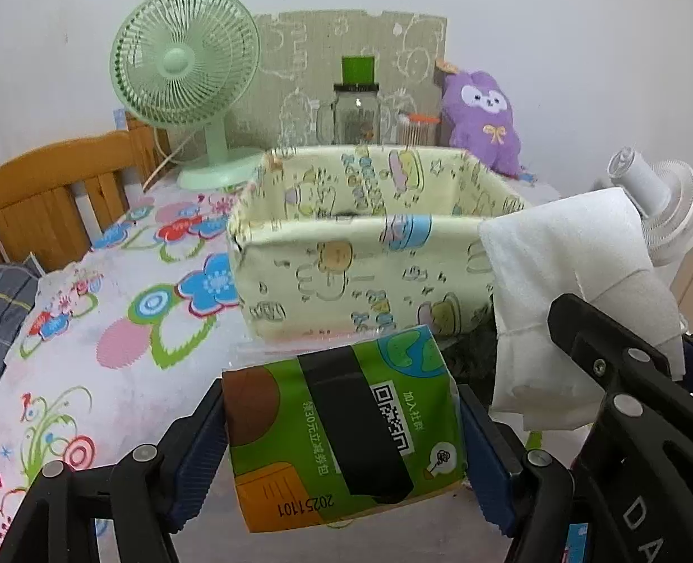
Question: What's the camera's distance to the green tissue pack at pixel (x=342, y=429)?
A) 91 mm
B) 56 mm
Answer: A

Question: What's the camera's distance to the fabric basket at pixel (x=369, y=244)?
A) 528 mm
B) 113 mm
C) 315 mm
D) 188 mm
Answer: D

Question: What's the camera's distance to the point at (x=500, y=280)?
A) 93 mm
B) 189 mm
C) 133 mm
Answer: C

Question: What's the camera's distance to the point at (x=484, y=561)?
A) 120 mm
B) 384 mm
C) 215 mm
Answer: A

